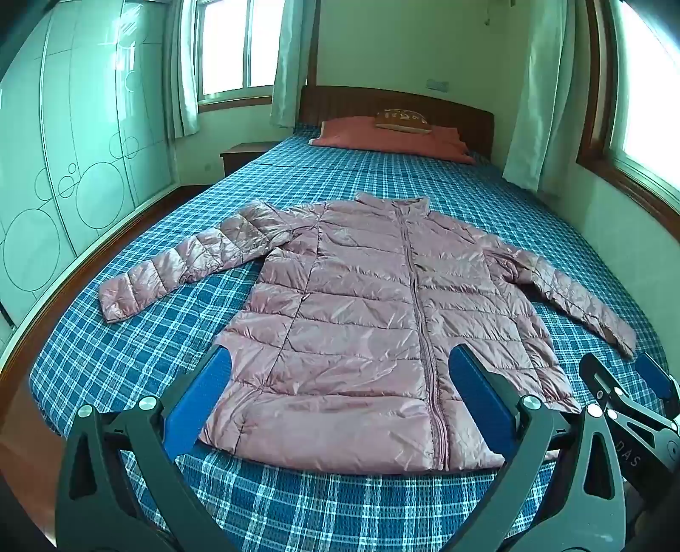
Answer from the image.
Looking through the camera, the wooden headboard at pixel (463,111) is about 4.9 ft away.
Of the pair the pink quilted puffer jacket at pixel (361,322) and the nightstand at pixel (244,154), the one farther out is the nightstand.
The distance separating the nightstand at pixel (244,154) and the red pillow at pixel (391,137) is roughly 3.4 ft.
Relative to the camera, the small brown cushion at pixel (403,118) sits at a depth of 4.5 ft.
From where the picture was taken, the red pillow at pixel (391,137) is about 4.5 ft away.
